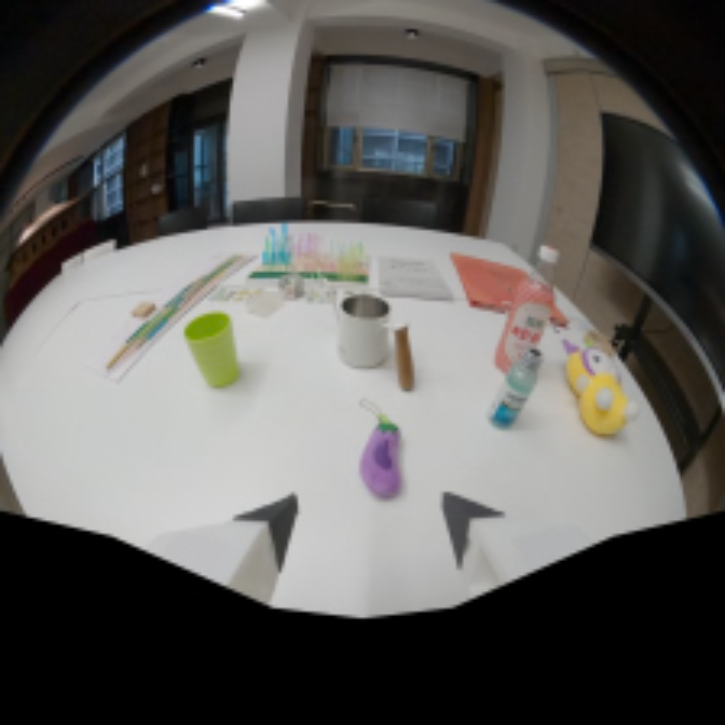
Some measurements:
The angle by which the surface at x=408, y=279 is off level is 1 degree.
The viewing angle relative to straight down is 50 degrees.
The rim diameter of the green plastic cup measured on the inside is 2.6 inches.
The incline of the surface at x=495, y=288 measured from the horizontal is 0 degrees.
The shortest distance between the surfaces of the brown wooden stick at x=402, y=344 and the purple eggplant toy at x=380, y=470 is 3.3 inches.
